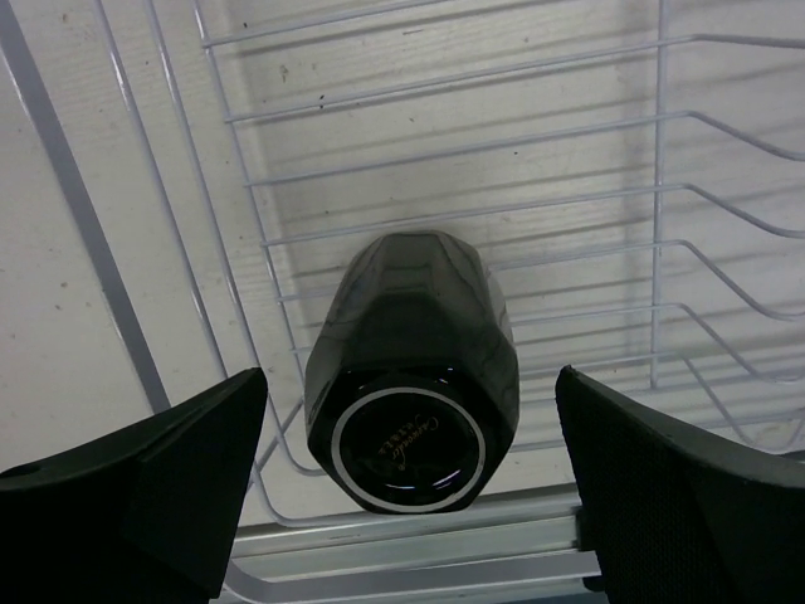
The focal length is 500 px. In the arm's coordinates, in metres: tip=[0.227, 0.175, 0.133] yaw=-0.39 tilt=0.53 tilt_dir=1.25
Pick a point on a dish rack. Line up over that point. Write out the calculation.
Dish rack: pixel (621, 254)
Going straight down, the gripper lands at: (407, 369)
Error right in the picture ≈ 0.108 m
Error up in the picture ≈ 0.005 m
Picture right, in the arm's axes = (cos(yaw), sin(yaw)) = (cos(-0.39), sin(-0.39)) = (0.925, -0.380)
Picture up, in the arm's axes = (-sin(yaw), cos(yaw)) = (0.380, 0.925)
Move = error right × picture right + error up × picture up = 0.108 × (0.925, -0.380) + 0.005 × (0.380, 0.925) = (0.102, -0.036) m
Target = tip + move = (0.227, 0.175) + (0.102, -0.036) = (0.329, 0.139) m
Length of the move = √(0.102² + (-0.036)²) = 0.108 m
Lined up before moving (within 0.02 m)? 0.108 ≥ 0.02, so no
